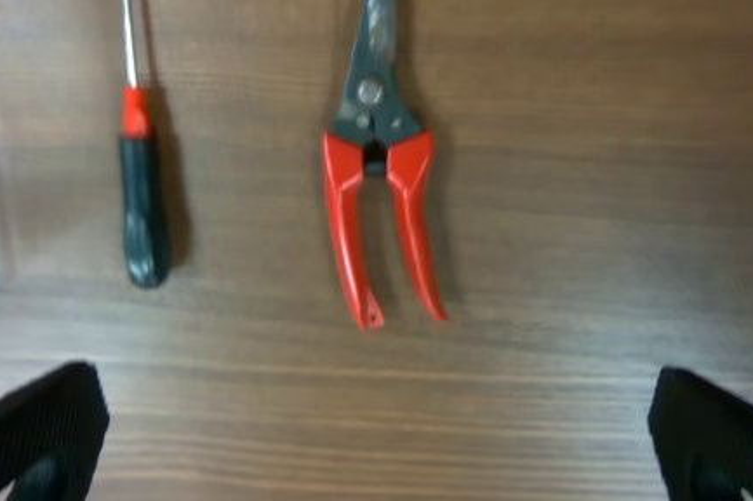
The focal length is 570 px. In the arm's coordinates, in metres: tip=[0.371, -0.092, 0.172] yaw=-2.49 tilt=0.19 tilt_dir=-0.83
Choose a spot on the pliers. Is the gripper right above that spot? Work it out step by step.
Pliers: at (378, 143)
Going straight down, the gripper lands at: (387, 178)
Offset right in the image: about -0.004 m
Offset up in the image: about 0.014 m
Image right, in the arm's axes = (cos(yaw), sin(yaw)) = (cos(-2.49), sin(-2.49)) = (-0.795, -0.606)
Image up, in the arm's axes = (-sin(yaw), cos(yaw)) = (0.606, -0.795)
Move = offset right * image right + offset up * image up = -0.004 * (-0.795, -0.606) + 0.014 * (0.606, -0.795) = (0.012, -0.009) m
New position = tip + move = (0.371, -0.092) + (0.012, -0.009) = (0.383, -0.101) m
Length of the move = sqrt(0.012^2 + (-0.009)^2) = 0.015 m
Lined up (within 0.02 m)? 0.015 < 0.02, so yes
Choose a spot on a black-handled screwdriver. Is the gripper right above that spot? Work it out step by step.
Black-handled screwdriver: at (146, 240)
Going straight down, the gripper lands at: (387, 178)
Offset right in the image: about -0.114 m
Offset up in the image: about -0.032 m
Image right, in the arm's axes = (cos(yaw), sin(yaw)) = (cos(-2.49), sin(-2.49)) = (-0.795, -0.606)
Image up, in the arm's axes = (-sin(yaw), cos(yaw)) = (0.606, -0.795)
Move = offset right * image right + offset up * image up = -0.114 * (-0.795, -0.606) + (-0.032) * (0.606, -0.795) = (0.071, 0.095) m
New position = tip + move = (0.371, -0.092) + (0.071, 0.095) = (0.442, 0.003) m
Length of the move = sqrt(0.071^2 + 0.095^2) = 0.119 m
Lined up (within 0.02 m)? 0.119 >= 0.02, so no
